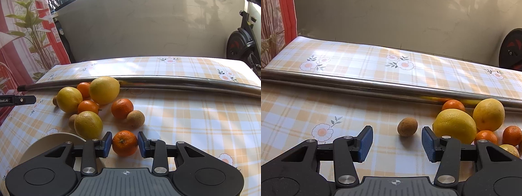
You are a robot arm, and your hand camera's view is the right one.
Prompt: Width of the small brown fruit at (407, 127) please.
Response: 3.2 centimeters

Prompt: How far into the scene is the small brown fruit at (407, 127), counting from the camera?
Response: 22.4 centimeters

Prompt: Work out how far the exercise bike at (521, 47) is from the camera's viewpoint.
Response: 101.4 centimeters

